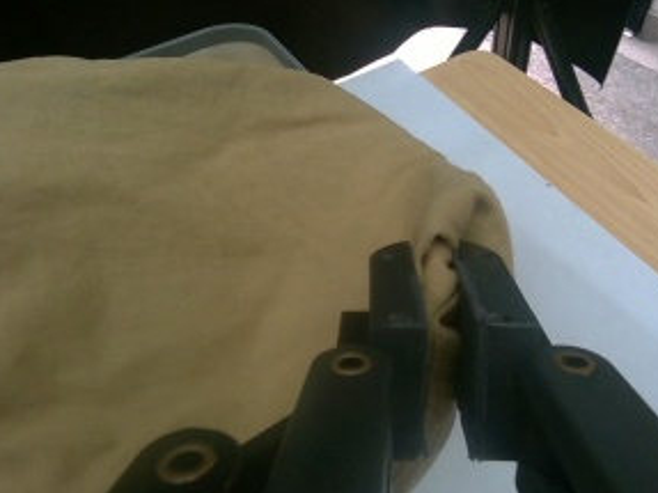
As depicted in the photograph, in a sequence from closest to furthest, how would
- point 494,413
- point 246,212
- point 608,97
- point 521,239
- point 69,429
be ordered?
point 494,413 → point 69,429 → point 246,212 → point 521,239 → point 608,97

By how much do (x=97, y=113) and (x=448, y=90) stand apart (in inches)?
13.59

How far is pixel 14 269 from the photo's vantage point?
0.490 feet

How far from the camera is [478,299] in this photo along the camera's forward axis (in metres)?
0.081

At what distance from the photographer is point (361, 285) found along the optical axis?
0.173 meters

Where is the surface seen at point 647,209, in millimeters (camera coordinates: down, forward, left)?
(-27, 336, -230)

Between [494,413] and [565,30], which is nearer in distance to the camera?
[494,413]

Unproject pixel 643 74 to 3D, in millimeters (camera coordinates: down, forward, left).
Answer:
(-525, 1418, -954)

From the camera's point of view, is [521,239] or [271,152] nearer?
[271,152]

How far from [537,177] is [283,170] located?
0.743 feet

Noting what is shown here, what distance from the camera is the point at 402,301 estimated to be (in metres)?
0.083

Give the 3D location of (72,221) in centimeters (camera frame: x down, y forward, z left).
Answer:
(-0.8, 16.7, 8.0)

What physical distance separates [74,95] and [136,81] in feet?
0.072

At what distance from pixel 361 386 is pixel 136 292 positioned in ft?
0.387

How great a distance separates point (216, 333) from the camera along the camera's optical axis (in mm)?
166

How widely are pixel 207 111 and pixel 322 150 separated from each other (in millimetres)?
47

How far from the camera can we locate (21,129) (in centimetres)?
18.4

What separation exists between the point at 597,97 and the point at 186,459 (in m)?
1.614

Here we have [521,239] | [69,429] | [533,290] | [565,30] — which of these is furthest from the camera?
[565,30]

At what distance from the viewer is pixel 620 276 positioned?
11.17 inches

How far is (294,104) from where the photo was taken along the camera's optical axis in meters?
0.205

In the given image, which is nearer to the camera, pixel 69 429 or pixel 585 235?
pixel 69 429

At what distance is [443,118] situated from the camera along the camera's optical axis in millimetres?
401
